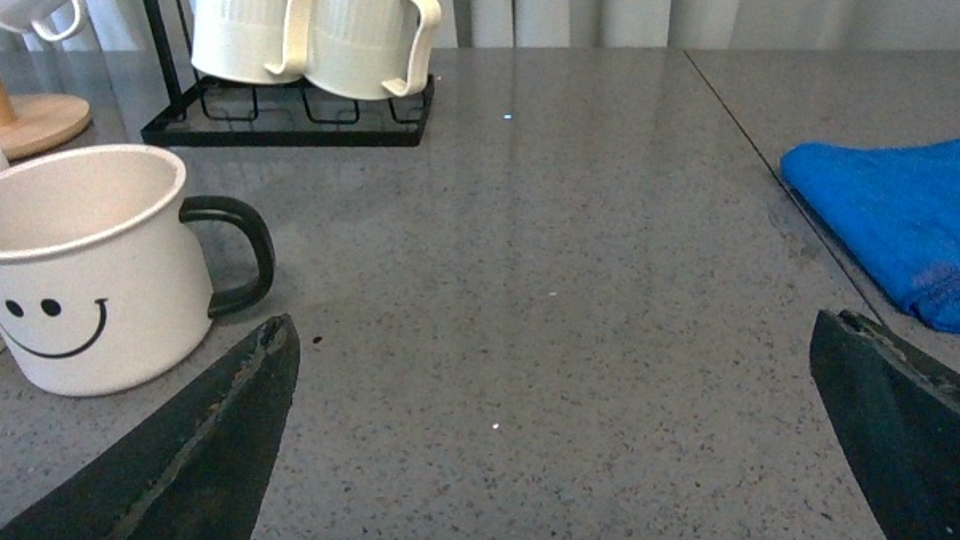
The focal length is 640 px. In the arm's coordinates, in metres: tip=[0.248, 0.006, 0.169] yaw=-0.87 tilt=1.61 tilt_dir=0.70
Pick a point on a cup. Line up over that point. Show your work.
Cup: pixel (83, 264)
Where the gripper would land: below the image
Error right in the image ≈ -0.168 m
Error up in the image ≈ 0.126 m
Image right, in the arm's axes = (cos(yaw), sin(yaw)) = (cos(-0.87), sin(-0.87)) = (0.645, -0.764)
Image up, in the arm's axes = (-sin(yaw), cos(yaw)) = (0.764, 0.645)
Move = error right × image right + error up × image up = -0.168 × (0.645, -0.764) + 0.126 × (0.764, 0.645) = (-0.012, 0.210) m
Target = tip + move = (0.248, 0.006) + (-0.012, 0.210) = (0.236, 0.216) m
Length of the move = √((-0.012)² + 0.210²) = 0.210 m
Already lined up (within 0.02 m)? 0.210 ≥ 0.02, so no
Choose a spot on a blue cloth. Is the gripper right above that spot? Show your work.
Blue cloth: pixel (914, 216)
Where the gripper would land: below the image
Error right in the image ≈ 0.244 m
Error up in the image ≈ 0.248 m
Image right, in the arm's axes = (cos(yaw), sin(yaw)) = (cos(-0.87), sin(-0.87)) = (0.645, -0.764)
Image up, in the arm's axes = (-sin(yaw), cos(yaw)) = (0.764, 0.645)
Move = error right × image right + error up × image up = 0.244 × (0.645, -0.764) + 0.248 × (0.764, 0.645) = (0.347, -0.026) m
Target = tip + move = (0.248, 0.006) + (0.347, -0.026) = (0.595, -0.020) m
Length of the move = √(0.347² + (-0.026)²) = 0.348 m
Lined up (within 0.02 m)? 0.348 ≥ 0.02, so no
